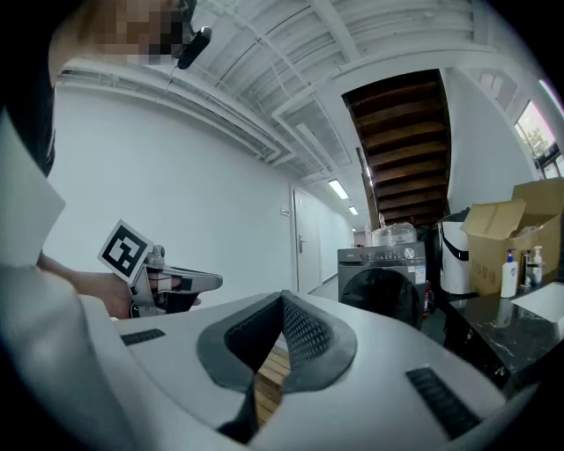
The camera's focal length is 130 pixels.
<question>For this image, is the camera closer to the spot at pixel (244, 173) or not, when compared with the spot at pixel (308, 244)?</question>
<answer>Yes</answer>
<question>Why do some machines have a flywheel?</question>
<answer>A flywheel stores rotational energy and helps keep the machine's speed steady.</answer>
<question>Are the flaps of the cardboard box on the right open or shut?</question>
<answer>The cardboard box's flaps are open.</answer>
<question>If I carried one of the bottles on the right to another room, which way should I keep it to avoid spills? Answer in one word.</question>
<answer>Upright</answer>
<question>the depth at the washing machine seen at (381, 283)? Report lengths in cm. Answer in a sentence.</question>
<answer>The distance between the camera and the washing machine seen at (381, 283) comes out to 69 cm.</answer>
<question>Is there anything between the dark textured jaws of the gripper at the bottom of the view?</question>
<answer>No, the jaws don't appear to be holding anything.</answer>
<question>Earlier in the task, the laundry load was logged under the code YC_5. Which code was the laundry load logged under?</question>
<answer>The laundry load was logged under the code YC_5.</answer>
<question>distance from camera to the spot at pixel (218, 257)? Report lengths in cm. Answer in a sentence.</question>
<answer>The spot at pixel (218, 257) is at a depth of 124 cm.</answer>
